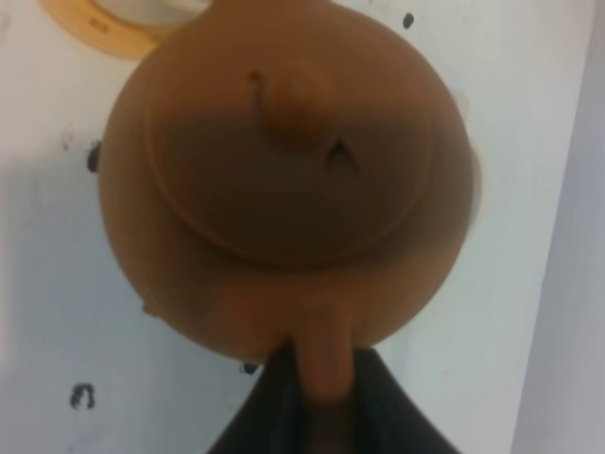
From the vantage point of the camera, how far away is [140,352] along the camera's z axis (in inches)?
8.21

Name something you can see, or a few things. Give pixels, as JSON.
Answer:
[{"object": "small rounded knob", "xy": [294, 95]}, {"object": "brown teapot", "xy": [284, 188]}]

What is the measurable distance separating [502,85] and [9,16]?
26.8 cm

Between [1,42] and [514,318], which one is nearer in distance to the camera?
[1,42]

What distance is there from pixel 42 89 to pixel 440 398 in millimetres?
282

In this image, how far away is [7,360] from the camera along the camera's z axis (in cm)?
17.8

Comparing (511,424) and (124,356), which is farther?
(511,424)

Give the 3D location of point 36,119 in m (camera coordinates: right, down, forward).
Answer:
(-0.079, -0.032, 0.172)

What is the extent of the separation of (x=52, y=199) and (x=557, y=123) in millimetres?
335

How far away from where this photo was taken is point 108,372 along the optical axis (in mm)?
201

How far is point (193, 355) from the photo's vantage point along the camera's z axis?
22.4 centimetres

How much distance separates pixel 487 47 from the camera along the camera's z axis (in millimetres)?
324

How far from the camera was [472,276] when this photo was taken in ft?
1.162

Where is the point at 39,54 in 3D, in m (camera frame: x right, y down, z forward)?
(-0.077, -0.051, 0.169)

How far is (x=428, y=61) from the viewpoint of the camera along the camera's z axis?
0.952 ft

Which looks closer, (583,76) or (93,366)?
(93,366)

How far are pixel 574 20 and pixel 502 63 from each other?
0.091m

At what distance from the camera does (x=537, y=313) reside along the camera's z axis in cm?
42.3
